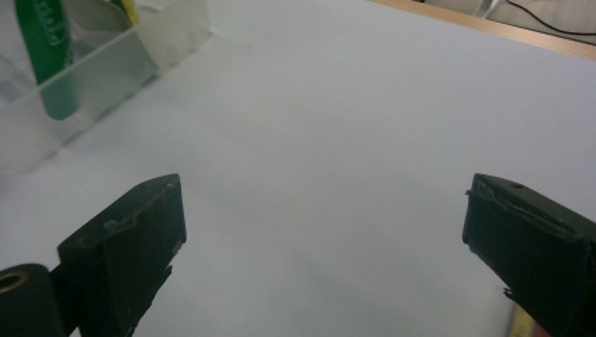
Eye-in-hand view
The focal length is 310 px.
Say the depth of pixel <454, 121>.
Looks like 8.8 in.
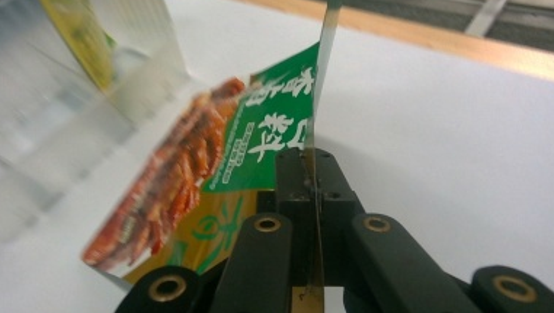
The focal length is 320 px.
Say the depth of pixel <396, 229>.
Looks like 2.8 in.
